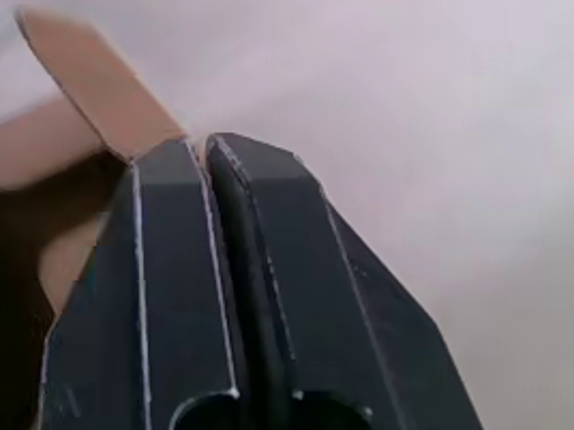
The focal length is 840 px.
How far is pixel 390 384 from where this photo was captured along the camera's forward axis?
0.07 m

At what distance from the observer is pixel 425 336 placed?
0.07m

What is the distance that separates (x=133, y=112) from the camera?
0.456 ft

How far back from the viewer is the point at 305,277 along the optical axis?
6.9 cm

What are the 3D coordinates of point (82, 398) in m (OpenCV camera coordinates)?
(-0.015, 0.013, 0.060)

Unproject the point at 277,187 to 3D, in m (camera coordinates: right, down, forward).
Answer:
(-0.001, -0.003, 0.077)

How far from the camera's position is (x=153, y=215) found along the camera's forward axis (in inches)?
2.85

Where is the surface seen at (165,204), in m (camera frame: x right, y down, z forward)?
(-0.011, -0.001, 0.074)

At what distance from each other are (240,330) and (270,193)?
0.044 feet

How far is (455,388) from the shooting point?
0.220 feet

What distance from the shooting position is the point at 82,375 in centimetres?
6.1

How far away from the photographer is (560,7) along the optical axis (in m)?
0.32

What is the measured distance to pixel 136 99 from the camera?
144mm

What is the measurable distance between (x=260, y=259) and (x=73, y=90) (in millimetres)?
84
